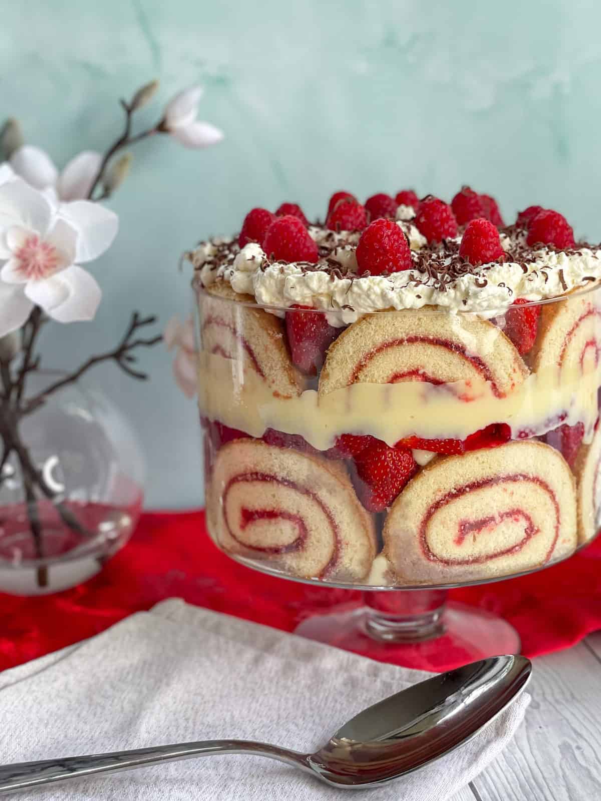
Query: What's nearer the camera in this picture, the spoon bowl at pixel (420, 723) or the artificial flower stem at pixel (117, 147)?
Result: The spoon bowl
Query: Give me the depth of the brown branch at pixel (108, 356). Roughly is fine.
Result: 74 centimetres
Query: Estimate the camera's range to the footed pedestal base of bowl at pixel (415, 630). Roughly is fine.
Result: 69 centimetres
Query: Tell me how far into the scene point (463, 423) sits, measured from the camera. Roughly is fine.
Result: 58 centimetres
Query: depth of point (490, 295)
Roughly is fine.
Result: 56 centimetres
